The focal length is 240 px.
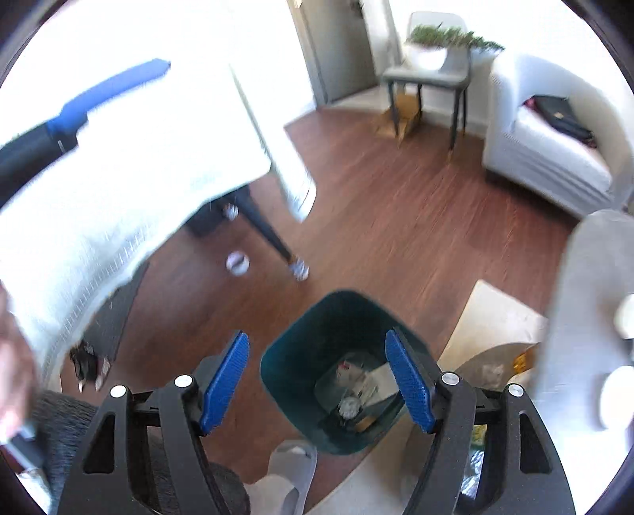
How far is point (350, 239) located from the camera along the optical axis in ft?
2.78

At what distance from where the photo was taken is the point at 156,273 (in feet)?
3.35

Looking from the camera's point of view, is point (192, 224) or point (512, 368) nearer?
point (512, 368)

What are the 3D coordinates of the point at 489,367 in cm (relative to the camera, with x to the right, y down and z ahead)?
(35.9, 20.8, 38.0)

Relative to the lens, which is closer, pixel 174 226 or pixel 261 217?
pixel 174 226

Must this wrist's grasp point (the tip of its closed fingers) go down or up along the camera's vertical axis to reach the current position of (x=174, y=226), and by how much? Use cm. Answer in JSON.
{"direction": "up", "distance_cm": 10.5}

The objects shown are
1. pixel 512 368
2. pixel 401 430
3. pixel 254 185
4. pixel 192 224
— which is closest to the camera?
pixel 512 368

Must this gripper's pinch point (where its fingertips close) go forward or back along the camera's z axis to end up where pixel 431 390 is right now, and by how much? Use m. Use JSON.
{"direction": "back", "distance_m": 0.061}

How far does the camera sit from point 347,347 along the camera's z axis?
0.59 meters

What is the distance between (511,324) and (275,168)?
73.5 centimetres

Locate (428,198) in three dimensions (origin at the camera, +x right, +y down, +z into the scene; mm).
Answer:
(453, -276, 881)

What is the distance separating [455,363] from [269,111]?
0.70m

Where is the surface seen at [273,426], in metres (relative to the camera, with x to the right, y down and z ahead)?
(-0.114, 0.420, 0.535)

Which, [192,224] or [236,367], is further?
[192,224]

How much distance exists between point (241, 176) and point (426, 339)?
582 mm

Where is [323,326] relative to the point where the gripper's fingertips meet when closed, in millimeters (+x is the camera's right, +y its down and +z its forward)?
(12, 76, 324)

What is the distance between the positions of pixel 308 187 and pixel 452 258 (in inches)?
20.79

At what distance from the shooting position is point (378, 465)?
16.57 inches

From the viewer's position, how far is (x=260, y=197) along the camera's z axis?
1.14 meters

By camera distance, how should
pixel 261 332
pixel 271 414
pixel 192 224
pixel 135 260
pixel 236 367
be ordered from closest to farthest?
pixel 236 367
pixel 135 260
pixel 271 414
pixel 261 332
pixel 192 224

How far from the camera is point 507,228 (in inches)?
27.76

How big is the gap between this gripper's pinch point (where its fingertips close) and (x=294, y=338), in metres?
0.29

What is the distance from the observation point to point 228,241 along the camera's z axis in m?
1.00

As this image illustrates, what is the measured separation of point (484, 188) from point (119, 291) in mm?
1919

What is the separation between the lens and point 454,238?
744 millimetres

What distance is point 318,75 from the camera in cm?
162.2

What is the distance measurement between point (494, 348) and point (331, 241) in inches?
24.71
